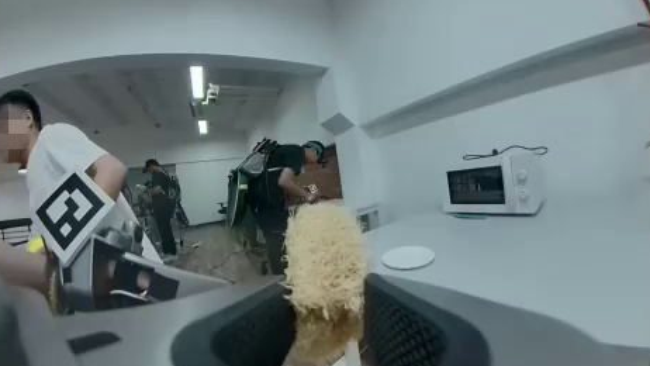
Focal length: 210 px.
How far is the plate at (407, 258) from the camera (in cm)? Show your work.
Actual size ~ 15.0 cm
Edge pixels: (381, 257), (434, 257)
Apparent size = 434 - 381 = 53 px
Depth = focal length * actual size / apparent size = 210 * 15.0 / 53 = 59.4 cm
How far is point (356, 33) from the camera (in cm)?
188.5
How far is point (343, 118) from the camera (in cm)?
202.3
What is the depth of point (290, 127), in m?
3.685
